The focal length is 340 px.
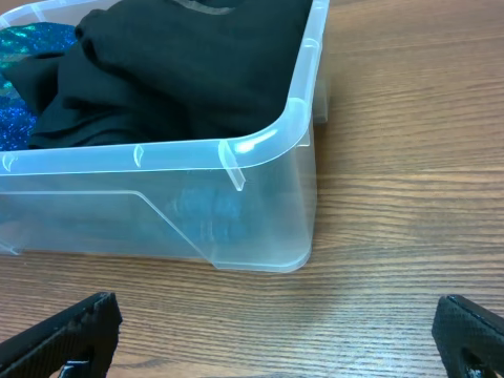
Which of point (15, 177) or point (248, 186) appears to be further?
point (15, 177)

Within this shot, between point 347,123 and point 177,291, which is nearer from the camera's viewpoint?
point 177,291

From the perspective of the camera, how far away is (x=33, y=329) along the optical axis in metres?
0.073

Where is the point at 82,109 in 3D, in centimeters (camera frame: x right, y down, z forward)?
(-10.9, -5.1, 22.7)

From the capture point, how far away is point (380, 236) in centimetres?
24.5

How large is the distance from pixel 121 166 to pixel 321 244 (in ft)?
0.508

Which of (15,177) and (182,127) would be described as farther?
(182,127)

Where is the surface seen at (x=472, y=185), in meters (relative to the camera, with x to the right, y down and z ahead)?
(0.171, -0.003, 0.252)

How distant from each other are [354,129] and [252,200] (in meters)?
0.194

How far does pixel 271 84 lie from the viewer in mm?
199

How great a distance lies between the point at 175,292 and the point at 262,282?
6.7 centimetres

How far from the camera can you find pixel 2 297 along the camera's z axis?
1.003 feet

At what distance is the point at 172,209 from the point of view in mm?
200

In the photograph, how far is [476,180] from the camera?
25.4 cm

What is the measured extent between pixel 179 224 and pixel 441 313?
0.526 ft

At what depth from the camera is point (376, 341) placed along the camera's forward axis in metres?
0.200

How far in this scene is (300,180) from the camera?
0.184 meters
